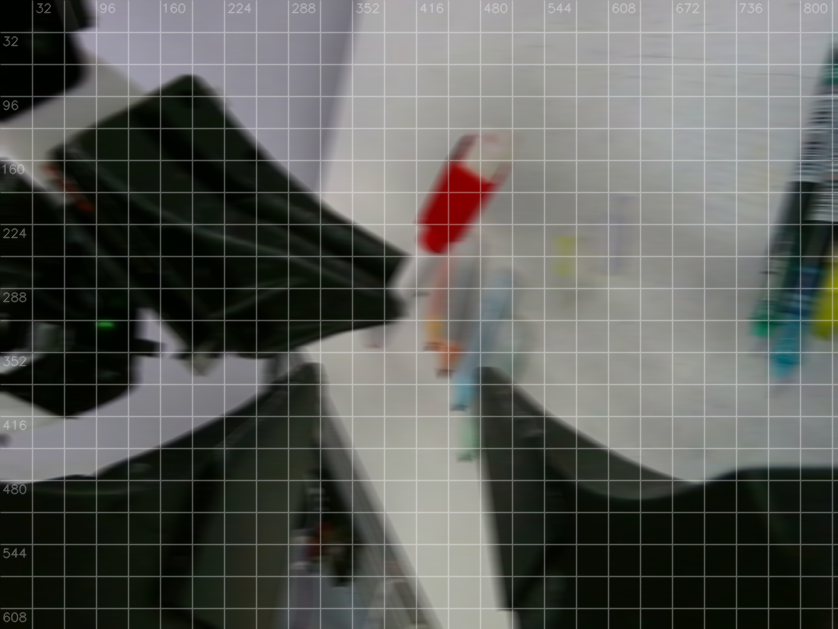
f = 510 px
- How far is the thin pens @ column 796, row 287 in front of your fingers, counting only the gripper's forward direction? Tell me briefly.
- Estimated 4.3 centimeters.
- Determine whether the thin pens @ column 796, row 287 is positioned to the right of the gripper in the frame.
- yes
